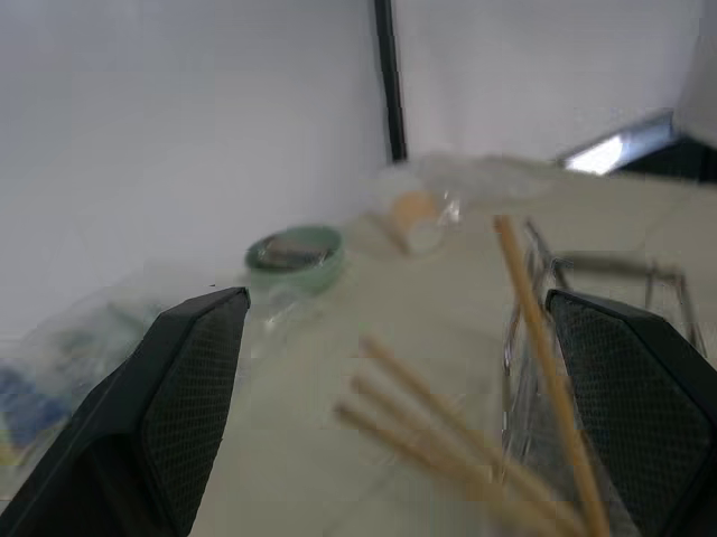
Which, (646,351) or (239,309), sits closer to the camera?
(646,351)

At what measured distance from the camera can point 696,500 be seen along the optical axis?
61 millimetres

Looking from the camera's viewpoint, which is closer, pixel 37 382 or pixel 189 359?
pixel 189 359

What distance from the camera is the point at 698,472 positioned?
61mm

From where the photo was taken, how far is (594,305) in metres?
0.086

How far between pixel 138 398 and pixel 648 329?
0.264 feet

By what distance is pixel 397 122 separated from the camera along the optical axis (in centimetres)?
102.4

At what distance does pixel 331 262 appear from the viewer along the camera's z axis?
1.861 feet

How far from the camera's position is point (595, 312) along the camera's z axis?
0.279 ft

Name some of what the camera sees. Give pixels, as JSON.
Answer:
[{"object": "chopsticks", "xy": [550, 366]}]

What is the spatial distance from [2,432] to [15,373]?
72mm

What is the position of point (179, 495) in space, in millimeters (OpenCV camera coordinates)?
(-27, 34, 66)

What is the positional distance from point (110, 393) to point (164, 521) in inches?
0.82

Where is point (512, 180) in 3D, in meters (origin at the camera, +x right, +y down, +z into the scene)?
(0.250, -0.148, 0.721)

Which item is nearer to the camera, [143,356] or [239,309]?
[143,356]

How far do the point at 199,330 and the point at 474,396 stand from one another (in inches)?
12.28

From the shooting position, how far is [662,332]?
0.073 m

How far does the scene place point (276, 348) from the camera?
0.467 metres
